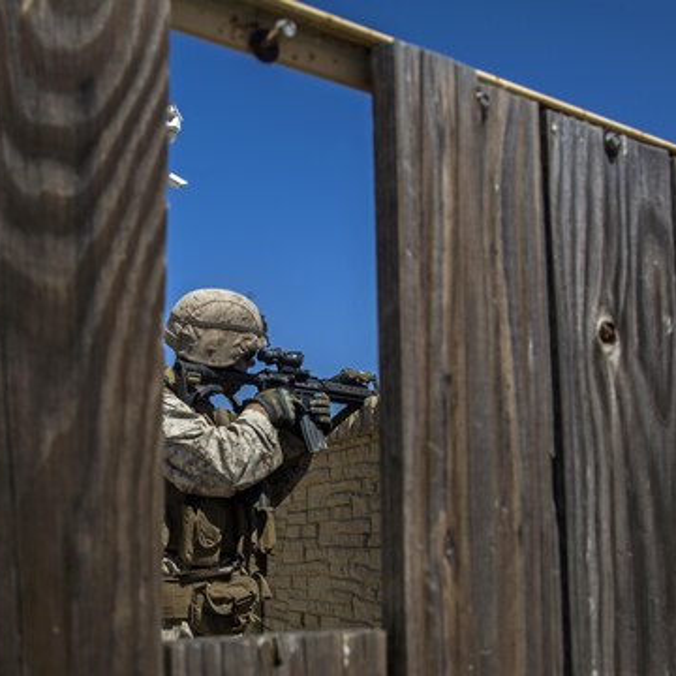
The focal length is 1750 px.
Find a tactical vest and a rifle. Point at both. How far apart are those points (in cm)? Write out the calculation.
Tactical vest: pixel (216, 556), depth: about 459.2 cm
Rifle: pixel (284, 378), depth: about 480.7 cm
Difference across the image: about 49.7 cm
Depth difference = 480.7 - 459.2 = 21.5 cm
Straight-line distance = sqrt(difference across the image^2 + depth difference^2) = sqrt(49.7^2 + 21.5^2) = 54.2 cm
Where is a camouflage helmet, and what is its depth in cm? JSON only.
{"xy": [215, 327], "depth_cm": 472.7}
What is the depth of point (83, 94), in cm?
231.6
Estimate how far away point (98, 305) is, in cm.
230.2
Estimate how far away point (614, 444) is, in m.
2.556
